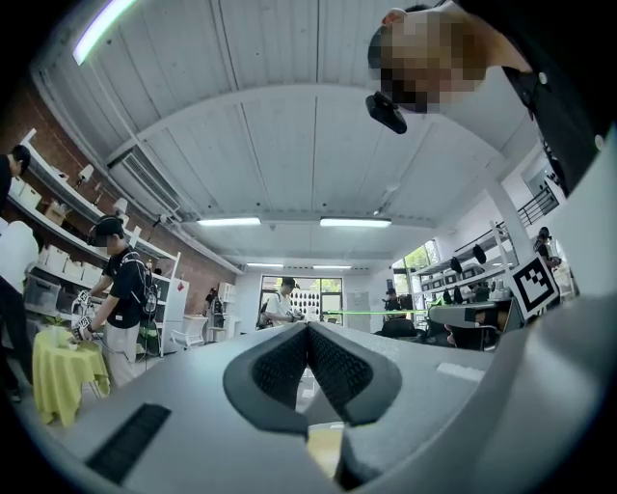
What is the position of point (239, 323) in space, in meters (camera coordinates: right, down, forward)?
(-2.664, 2.966, 4.979)

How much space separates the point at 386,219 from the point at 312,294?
15.199 ft

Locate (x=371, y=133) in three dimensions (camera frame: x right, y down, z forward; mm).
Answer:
(707, -1272, 1306)

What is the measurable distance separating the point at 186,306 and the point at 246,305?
2414 mm

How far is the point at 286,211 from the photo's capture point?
2706 mm

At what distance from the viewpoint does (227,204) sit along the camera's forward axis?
249.2 cm

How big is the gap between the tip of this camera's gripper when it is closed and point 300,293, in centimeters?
624.7

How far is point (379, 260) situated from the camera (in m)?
4.387

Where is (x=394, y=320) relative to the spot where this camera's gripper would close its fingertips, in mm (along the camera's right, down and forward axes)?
(881, 702, 1167)

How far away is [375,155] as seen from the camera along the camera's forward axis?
156.2cm

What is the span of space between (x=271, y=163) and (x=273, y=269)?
4.761 meters

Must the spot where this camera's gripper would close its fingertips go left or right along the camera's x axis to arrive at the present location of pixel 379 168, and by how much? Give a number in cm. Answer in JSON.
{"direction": "right", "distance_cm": 96.0}

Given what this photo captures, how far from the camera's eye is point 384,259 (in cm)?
437.1

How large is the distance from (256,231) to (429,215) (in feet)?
12.833

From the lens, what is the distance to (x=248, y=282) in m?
5.596

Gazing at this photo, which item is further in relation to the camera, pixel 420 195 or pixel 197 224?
pixel 197 224

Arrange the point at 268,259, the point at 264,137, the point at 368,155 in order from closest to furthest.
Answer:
the point at 264,137
the point at 368,155
the point at 268,259

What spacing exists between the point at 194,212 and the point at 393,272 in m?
7.372

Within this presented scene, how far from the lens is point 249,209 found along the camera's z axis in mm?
2670

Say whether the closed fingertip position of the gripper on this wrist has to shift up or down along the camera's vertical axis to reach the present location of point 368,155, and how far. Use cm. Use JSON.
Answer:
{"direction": "up", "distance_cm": 120.6}

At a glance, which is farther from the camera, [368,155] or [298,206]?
[298,206]

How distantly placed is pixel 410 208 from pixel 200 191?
152.68 inches

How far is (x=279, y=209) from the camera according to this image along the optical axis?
267.9cm

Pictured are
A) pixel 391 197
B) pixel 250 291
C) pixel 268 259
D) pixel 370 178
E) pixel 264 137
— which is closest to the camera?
pixel 264 137

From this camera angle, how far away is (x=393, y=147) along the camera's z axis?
4.621ft

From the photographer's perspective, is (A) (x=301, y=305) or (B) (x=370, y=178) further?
(A) (x=301, y=305)

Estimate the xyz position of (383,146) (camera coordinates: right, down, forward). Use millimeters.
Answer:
(895, -1212, 1422)
